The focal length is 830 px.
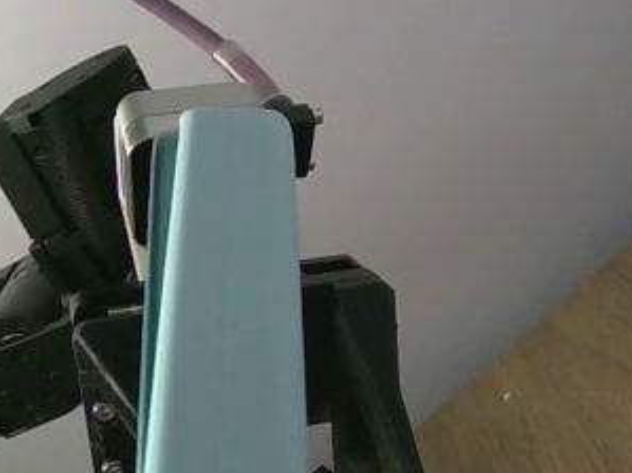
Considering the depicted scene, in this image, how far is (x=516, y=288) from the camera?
0.770 m

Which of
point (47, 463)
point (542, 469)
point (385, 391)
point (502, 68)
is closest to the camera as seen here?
point (385, 391)

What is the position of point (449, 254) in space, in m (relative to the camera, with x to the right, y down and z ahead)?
(0.116, 0.017, 0.753)

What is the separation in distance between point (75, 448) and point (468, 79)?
505mm

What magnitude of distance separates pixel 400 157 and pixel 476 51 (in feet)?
0.332

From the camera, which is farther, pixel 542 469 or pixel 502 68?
pixel 502 68

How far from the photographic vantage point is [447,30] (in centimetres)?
68.3

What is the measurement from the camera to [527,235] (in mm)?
753

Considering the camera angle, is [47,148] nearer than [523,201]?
Yes

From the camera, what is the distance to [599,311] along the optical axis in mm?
657

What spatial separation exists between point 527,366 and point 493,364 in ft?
0.144

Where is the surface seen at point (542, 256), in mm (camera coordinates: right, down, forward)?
(199, 20, 761)

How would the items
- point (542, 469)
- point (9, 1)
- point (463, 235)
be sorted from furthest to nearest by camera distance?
point (463, 235) → point (9, 1) → point (542, 469)

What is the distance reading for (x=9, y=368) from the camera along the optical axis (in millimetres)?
347

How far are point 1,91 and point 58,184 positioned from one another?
0.380 metres

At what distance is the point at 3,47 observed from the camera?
651 mm

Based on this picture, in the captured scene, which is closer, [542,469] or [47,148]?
[47,148]

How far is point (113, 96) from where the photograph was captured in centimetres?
31.4

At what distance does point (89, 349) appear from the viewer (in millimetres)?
234

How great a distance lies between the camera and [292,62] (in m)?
0.680

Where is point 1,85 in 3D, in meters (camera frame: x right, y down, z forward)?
(-0.256, -0.123, 0.660)

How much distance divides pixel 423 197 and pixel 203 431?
679 millimetres
